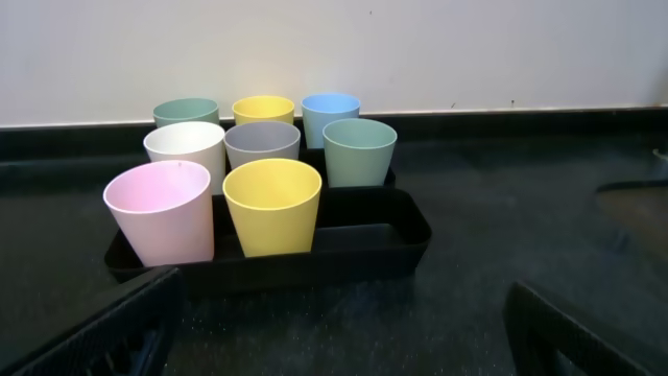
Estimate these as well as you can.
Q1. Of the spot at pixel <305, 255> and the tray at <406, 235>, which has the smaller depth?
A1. The spot at pixel <305, 255>.

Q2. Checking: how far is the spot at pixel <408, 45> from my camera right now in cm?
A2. ~46.3 cm.

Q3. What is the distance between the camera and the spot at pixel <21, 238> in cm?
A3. ~33.8 cm.

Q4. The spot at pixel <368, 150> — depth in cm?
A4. ~32.7 cm.

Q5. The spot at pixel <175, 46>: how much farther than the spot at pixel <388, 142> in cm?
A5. ~7.1 cm.

